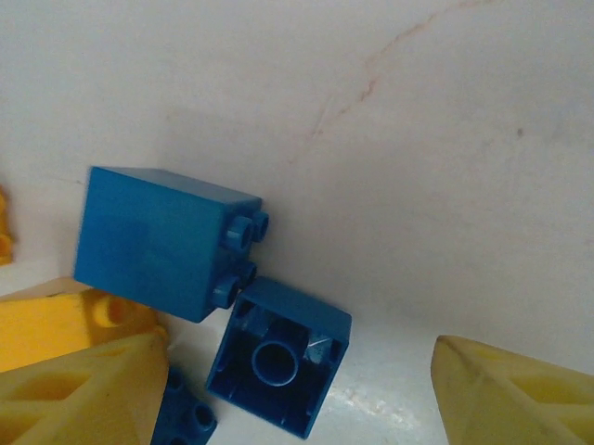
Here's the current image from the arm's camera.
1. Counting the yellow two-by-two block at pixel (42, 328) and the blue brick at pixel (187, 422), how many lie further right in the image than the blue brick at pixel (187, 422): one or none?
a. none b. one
a
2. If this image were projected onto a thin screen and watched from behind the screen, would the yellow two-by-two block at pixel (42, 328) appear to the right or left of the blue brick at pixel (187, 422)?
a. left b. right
b
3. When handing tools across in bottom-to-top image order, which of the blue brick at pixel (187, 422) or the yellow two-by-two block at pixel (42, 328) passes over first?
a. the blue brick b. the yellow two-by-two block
a
